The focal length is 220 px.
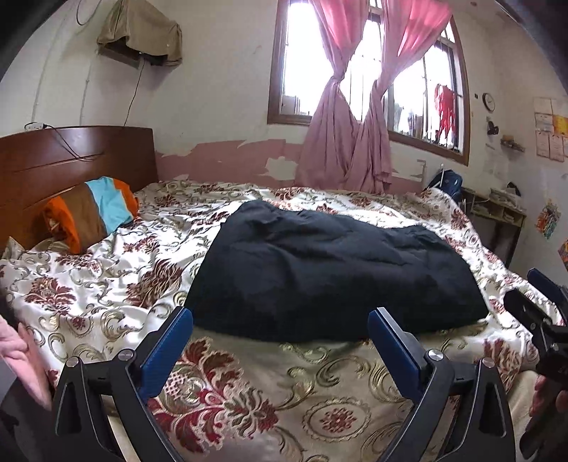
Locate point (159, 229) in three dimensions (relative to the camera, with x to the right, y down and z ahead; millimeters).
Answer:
(-457, -71, 738)

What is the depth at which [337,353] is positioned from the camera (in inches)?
11.16

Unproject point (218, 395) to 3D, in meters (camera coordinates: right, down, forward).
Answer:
(-0.072, 0.171, 0.205)

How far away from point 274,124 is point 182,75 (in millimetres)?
840

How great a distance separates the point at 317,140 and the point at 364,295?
131.0 centimetres

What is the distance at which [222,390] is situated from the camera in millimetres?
214

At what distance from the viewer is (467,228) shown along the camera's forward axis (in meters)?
0.911

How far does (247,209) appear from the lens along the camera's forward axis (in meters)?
0.433

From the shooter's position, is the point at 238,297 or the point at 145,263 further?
the point at 145,263

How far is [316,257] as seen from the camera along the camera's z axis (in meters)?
0.325

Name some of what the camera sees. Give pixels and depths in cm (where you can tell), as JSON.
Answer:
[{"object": "dark navy garment", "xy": [330, 270], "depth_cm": 30.0}, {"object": "bed", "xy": [248, 383], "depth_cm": 23.4}, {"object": "striped pillow", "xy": [92, 209]}]

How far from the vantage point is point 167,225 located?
2.632 feet

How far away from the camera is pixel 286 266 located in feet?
1.038

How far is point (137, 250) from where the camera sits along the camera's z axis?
571mm

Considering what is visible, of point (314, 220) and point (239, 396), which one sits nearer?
point (239, 396)

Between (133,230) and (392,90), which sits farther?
(392,90)

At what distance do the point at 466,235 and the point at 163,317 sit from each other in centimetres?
137.8

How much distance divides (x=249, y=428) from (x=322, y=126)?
1.521m
